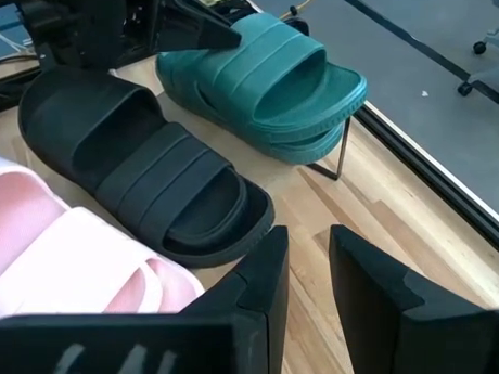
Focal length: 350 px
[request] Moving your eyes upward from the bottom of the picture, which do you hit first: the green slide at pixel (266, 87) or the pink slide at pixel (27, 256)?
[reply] the pink slide
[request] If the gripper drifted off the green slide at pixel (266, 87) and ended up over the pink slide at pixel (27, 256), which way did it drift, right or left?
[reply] left
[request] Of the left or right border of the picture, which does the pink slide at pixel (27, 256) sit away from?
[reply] right
